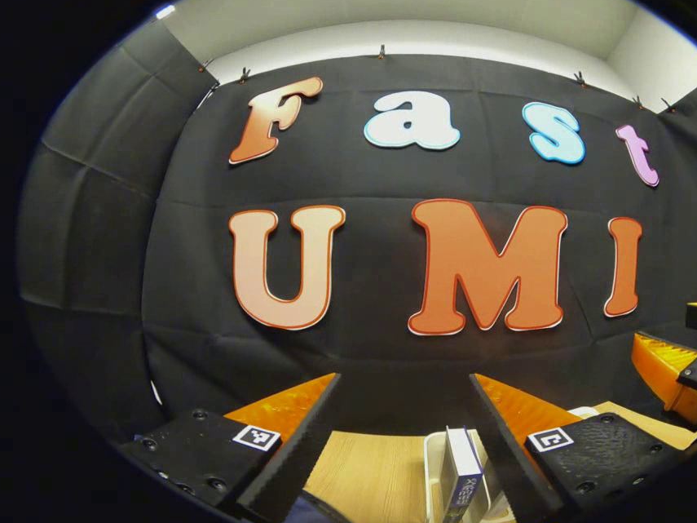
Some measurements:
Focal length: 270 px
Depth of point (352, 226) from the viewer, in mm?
Around 553 millimetres
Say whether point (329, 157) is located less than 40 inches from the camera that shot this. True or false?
True
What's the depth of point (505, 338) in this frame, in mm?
Around 473 millimetres
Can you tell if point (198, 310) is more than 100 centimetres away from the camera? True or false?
False
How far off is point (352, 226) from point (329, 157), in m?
Around 0.204 metres
